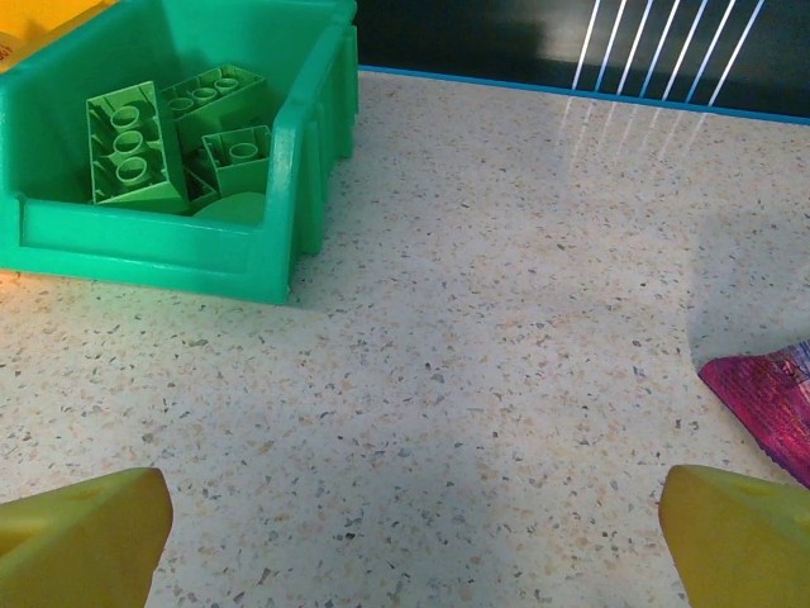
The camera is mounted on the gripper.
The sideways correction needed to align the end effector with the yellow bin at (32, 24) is 22.2 cm to the left.
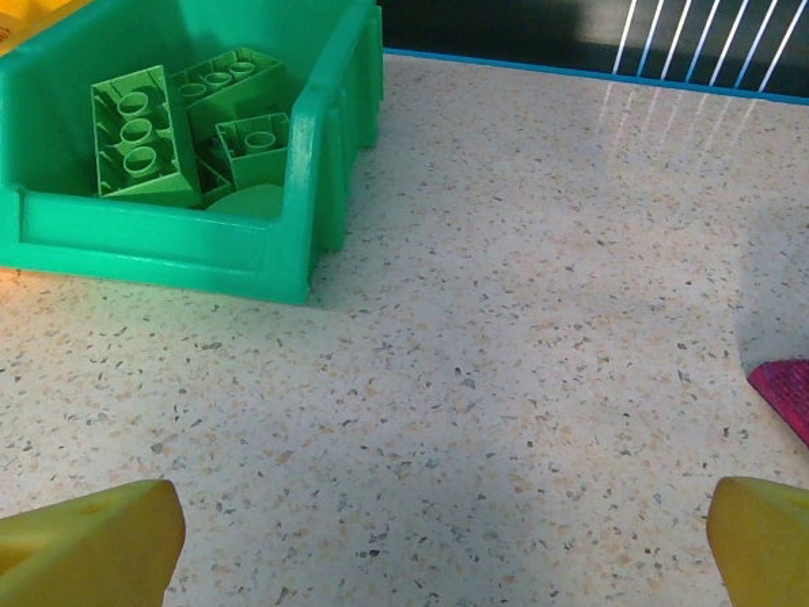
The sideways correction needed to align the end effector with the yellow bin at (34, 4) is 22.2 cm to the left.
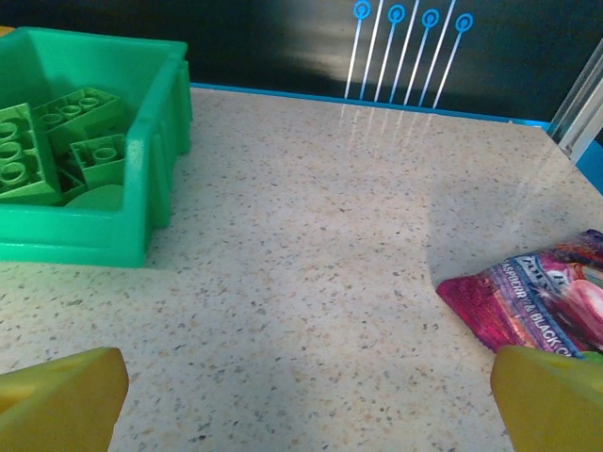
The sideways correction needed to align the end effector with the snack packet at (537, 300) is 12.2 cm to the right.
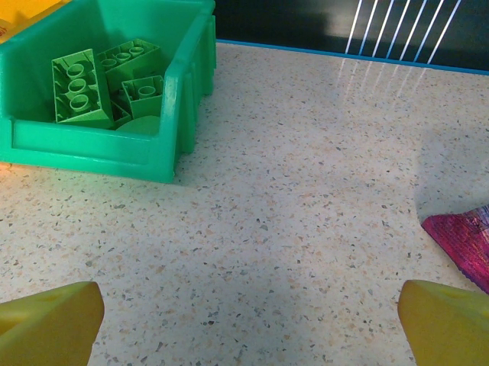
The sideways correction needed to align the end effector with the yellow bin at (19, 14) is 22.2 cm to the left.
